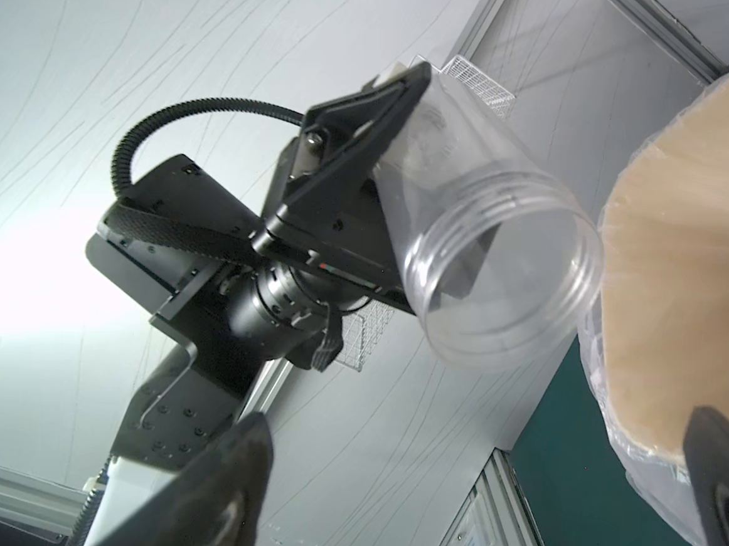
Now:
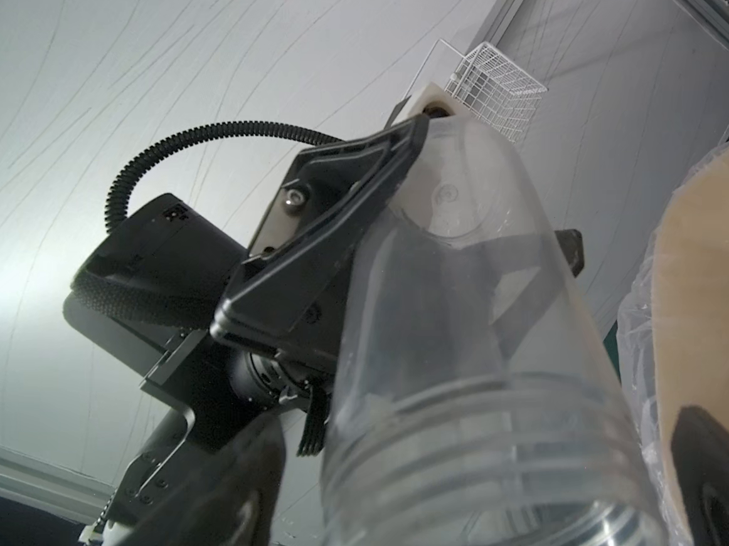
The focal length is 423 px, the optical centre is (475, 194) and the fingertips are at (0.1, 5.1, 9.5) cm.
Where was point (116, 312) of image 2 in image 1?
[150, 238]
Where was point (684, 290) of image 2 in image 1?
[627, 253]
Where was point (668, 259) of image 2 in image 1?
[614, 229]
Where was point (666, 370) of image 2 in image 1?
[611, 314]
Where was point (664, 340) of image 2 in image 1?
[609, 291]
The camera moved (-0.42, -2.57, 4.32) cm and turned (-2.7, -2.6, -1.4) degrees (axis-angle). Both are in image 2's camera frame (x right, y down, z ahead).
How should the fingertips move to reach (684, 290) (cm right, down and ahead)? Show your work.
In image 1: (627, 253)
Lens distortion: small
Without the rotation = (627, 253) rotated by (2.7, 2.6, 1.4) degrees = (647, 238)
Shift in y = 238 - 290 = -52 px
Pixels from centre = 238 - 194 = 44 px
Depth = (focal length · move down - pixels from centre · move ahead) / shift = (423 · (-2.57) - 44 · 4.32) / (-52) = (-1087.11 - 190.08) / (-52) = -1277.19 / (-52) = 24.6 cm
Right of the camera ≈ 12.1 cm
Down from the camera ≈ 5.2 cm
From the fingertips = (right, down, depth) - fingertips = (12.1, 5.2, 24.6) - (0.1, 5.1, 9.5) = (12.0, 0.1, 15.1) cm
Would the fingertips close on that exact spot? no
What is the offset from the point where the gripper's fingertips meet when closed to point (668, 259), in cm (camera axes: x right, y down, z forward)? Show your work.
In image 1: (614, 229)
Lens distortion: small
Without the rotation = (614, 229) rotated by (2.7, 2.6, 1.4) degrees = (634, 213)
Shift in y = 213 - 259 = -46 px
Pixels from centre = 213 - 194 = 19 px
Depth = (focal length · move down - pixels from centre · move ahead) / shift = (423 · (-2.57) - 19 · 4.32) / (-46) = (-1087.11 - 82.08) / (-46) = -1169.19 / (-46) = 25.4 cm
Right of the camera ≈ 11.5 cm
Down from the camera ≈ 3.6 cm
From the fingertips = (right, down, depth) - fingertips = (11.5, 3.6, 25.4) - (0.1, 5.1, 9.5) = (11.4, -1.5, 15.9) cm
Would the fingertips close on that exact spot? no
